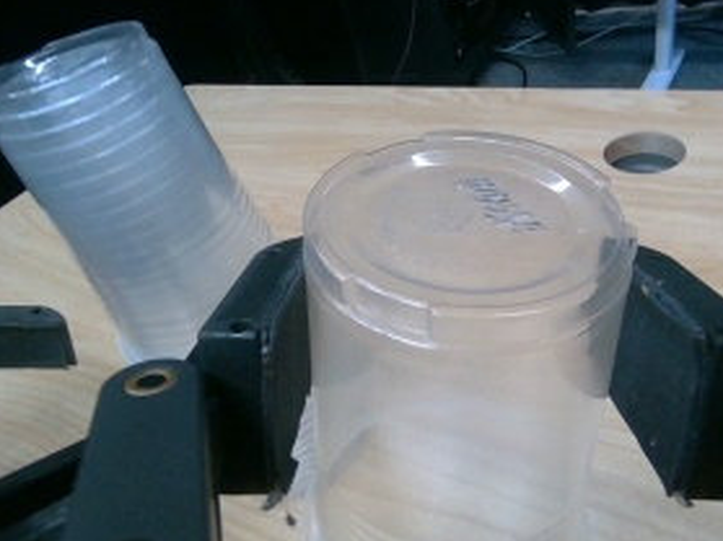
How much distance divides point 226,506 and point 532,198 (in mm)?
217

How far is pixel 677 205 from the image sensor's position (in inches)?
12.11

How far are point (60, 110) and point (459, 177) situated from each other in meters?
0.11

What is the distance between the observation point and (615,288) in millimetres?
77

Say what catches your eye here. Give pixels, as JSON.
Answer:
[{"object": "single clear cup", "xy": [462, 335]}]

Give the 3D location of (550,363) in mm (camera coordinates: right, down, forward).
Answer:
(26, 13, 76)

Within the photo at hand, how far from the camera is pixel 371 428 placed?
0.08 meters

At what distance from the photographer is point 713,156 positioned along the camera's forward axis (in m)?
0.33

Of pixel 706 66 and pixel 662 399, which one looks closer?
pixel 662 399

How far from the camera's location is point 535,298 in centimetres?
7.2

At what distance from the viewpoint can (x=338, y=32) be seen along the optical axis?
141.6cm

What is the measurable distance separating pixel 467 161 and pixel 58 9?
4.110 feet

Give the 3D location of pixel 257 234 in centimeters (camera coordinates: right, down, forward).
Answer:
(-3.4, -1.2, 19.0)

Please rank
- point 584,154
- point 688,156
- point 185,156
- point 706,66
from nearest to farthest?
1. point 185,156
2. point 688,156
3. point 584,154
4. point 706,66

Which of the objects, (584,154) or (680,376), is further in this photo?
(584,154)

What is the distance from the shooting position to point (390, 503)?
0.09 metres

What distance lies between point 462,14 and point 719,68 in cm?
76.8

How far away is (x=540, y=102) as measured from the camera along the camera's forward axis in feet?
1.42
